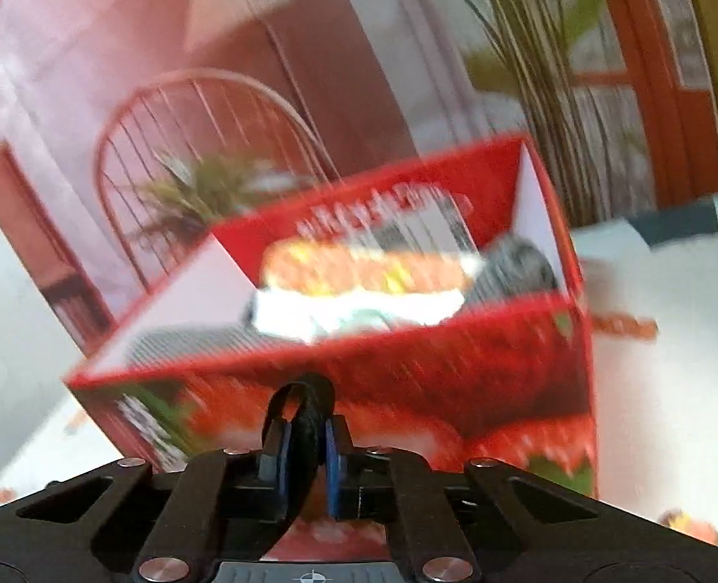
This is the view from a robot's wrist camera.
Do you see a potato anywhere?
No
